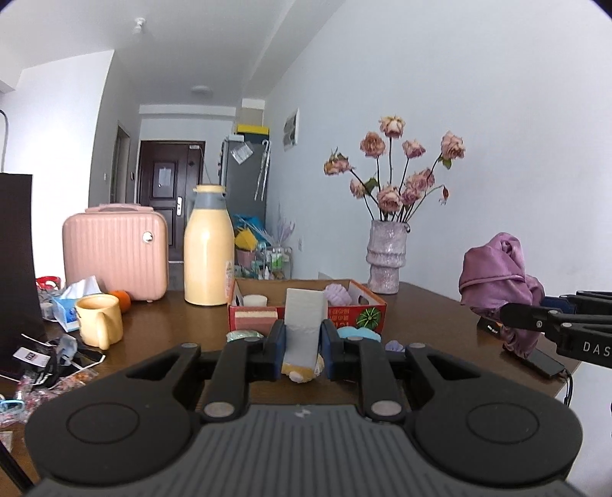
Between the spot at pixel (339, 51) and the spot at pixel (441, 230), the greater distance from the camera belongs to the spot at pixel (339, 51).
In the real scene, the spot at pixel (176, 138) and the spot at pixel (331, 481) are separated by 526 centimetres, point to point.
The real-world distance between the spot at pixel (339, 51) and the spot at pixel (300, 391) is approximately 202 centimetres.
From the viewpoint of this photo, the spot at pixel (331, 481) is 4 centimetres away.
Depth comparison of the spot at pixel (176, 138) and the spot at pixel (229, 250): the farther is the spot at pixel (176, 138).
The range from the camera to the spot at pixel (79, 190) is 213 centimetres.
